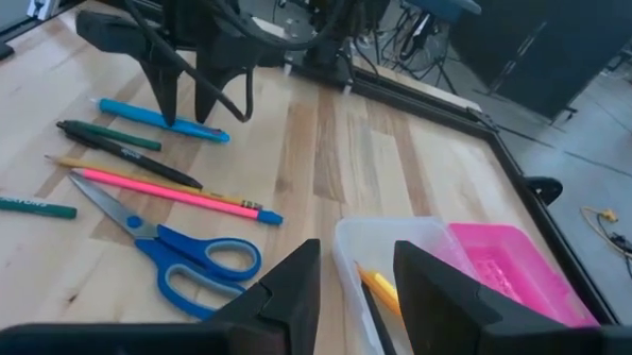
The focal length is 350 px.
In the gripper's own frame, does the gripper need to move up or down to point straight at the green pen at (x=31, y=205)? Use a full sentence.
In the gripper's own frame, the vertical direction toward the green pen at (x=31, y=205) is down.
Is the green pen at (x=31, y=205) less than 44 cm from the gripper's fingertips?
yes
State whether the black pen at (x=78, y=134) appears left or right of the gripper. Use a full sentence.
From the hand's current position, the black pen at (x=78, y=134) is to the left.
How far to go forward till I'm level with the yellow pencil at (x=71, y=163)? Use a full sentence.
Depth-wise, along the approach, the yellow pencil at (x=71, y=163) lies in front of the fingers by 19.1 cm.
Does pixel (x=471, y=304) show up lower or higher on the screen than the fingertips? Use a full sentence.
Pixel (x=471, y=304) is lower in the 2D image.
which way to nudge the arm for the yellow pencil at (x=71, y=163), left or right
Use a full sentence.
From the hand's current position, the yellow pencil at (x=71, y=163) is to the left.
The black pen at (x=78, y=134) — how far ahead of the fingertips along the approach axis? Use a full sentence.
For the fingertips to be even with the black pen at (x=78, y=134), the arm must advance 22.1 cm.
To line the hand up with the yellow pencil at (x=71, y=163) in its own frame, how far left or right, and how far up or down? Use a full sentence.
Aligning the claw with the yellow pencil at (x=71, y=163) in the gripper's frame takes 23.1 cm to the left and 2.5 cm down.
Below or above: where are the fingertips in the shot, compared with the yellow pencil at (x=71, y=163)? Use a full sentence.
The fingertips appear below the yellow pencil at (x=71, y=163) in the shot.
